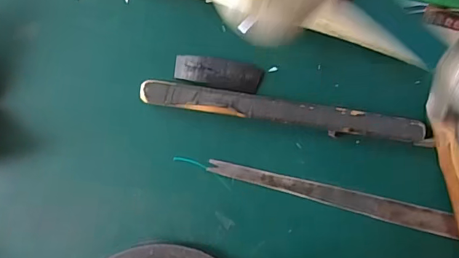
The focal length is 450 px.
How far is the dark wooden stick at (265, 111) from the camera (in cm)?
42.9
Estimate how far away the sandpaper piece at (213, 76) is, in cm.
43.1
